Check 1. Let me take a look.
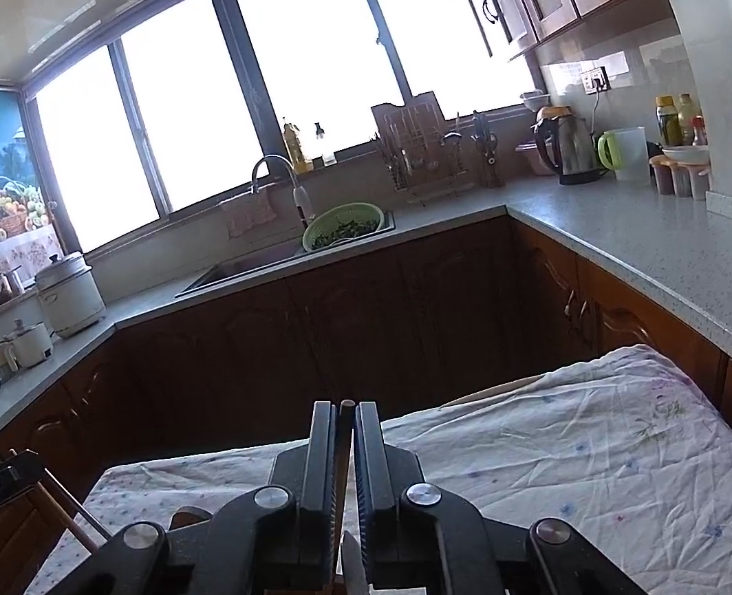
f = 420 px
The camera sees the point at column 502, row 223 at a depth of 4.0 feet.
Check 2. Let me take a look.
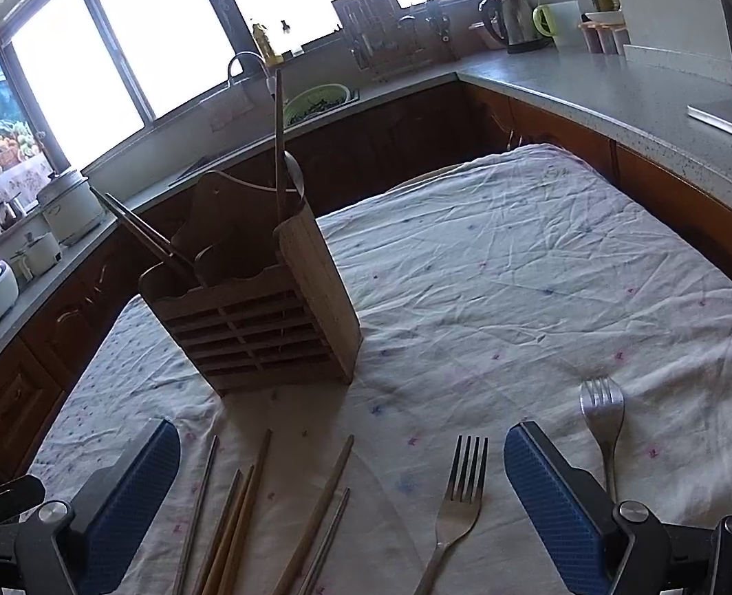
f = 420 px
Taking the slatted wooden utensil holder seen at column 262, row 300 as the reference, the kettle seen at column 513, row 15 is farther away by 2.8 feet.
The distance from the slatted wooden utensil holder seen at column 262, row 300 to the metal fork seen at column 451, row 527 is 0.7 feet.
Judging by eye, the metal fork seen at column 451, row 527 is 0.7 feet from the camera.
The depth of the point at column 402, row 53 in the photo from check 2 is 5.1 feet.
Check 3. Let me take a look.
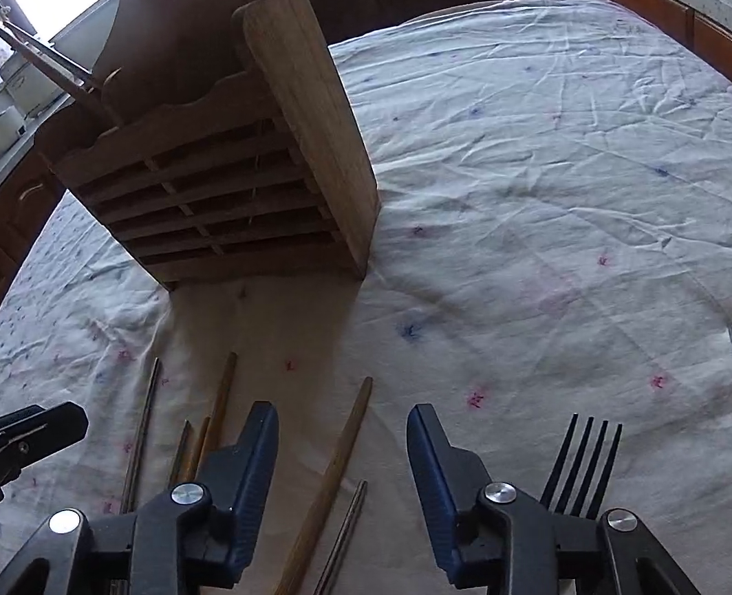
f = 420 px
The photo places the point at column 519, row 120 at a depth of 0.8 feet.
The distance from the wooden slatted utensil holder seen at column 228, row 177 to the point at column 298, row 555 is 0.5 feet.
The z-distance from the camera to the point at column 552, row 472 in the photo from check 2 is 0.3 feet.
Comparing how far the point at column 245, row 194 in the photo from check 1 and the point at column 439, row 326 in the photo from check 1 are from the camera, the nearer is the point at column 439, row 326 in the photo from check 1.
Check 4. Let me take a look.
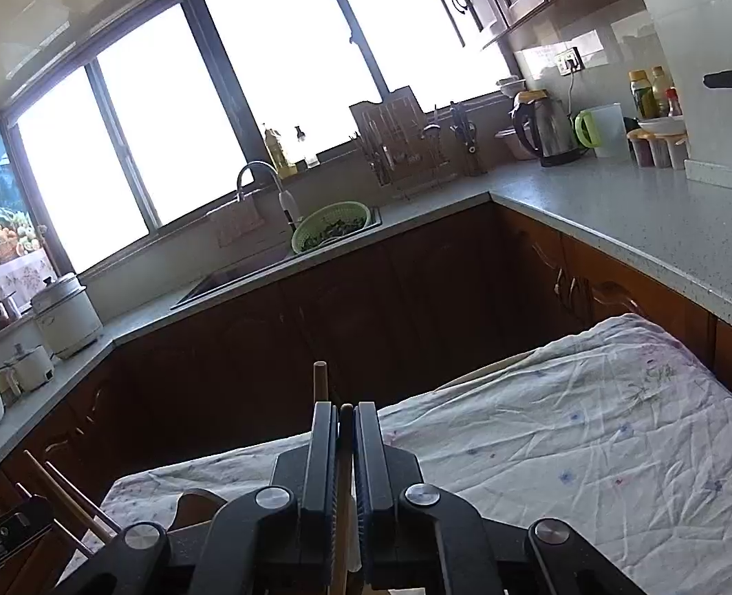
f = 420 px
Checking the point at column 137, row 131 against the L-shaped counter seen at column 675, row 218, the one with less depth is the L-shaped counter seen at column 675, row 218.
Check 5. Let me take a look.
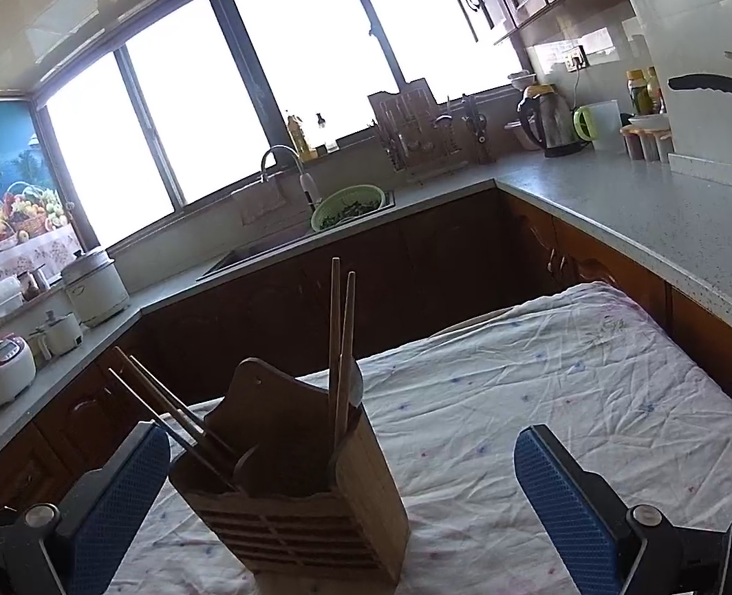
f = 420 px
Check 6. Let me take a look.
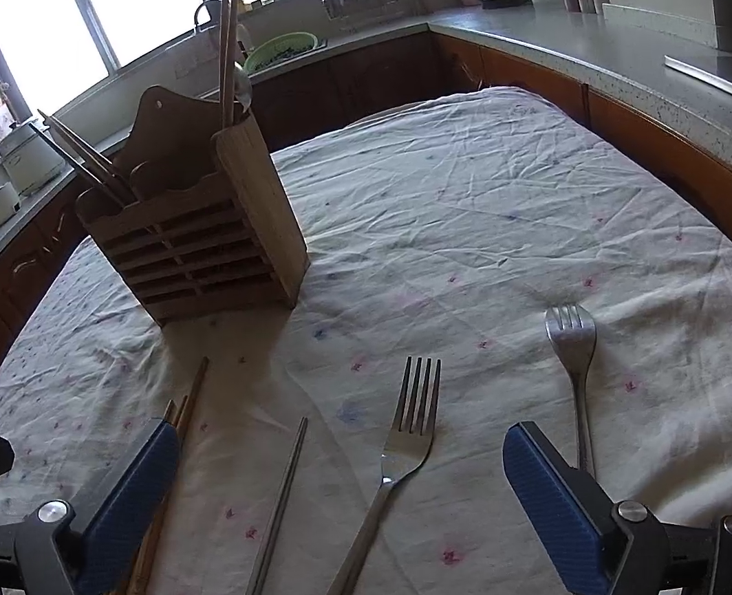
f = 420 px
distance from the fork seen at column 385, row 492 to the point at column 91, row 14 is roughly 8.2 feet
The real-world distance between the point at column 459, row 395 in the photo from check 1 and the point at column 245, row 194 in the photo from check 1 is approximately 4.0 feet.
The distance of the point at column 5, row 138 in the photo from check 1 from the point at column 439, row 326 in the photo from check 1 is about 7.8 feet.
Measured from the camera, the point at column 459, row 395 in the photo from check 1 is 4.6 feet away.
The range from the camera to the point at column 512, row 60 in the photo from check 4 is 5.6 feet.
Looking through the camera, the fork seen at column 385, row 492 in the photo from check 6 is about 0.6 feet away.
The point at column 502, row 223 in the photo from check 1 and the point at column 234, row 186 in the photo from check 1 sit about 4.4 feet from each other.
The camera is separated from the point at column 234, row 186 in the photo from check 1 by 6.4 feet.
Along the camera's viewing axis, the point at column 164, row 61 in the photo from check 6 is 5.3 feet out.
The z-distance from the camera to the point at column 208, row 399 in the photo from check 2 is 1.3 feet.
